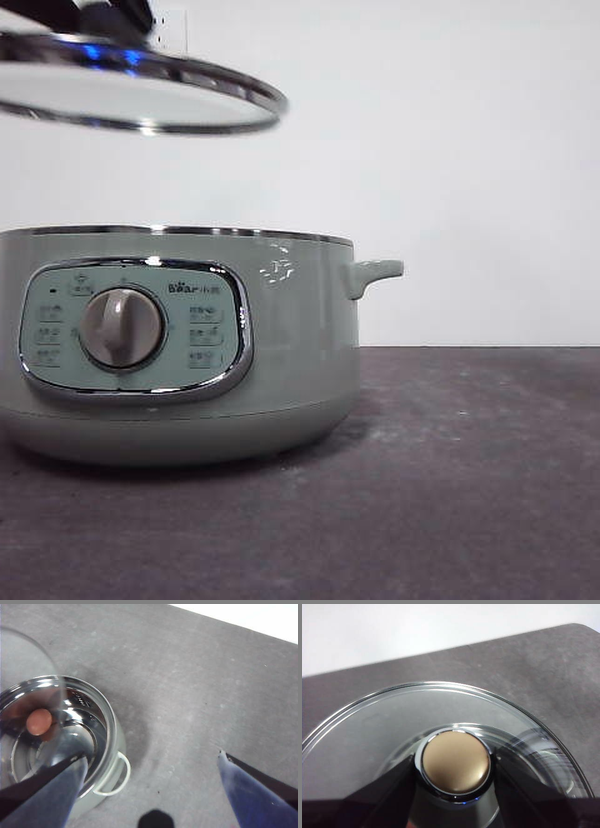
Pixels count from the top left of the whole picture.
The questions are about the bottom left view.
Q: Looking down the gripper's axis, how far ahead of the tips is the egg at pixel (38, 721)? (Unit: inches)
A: 10.2 inches
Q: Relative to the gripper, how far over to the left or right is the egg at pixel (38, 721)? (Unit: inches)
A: left: 8.6 inches
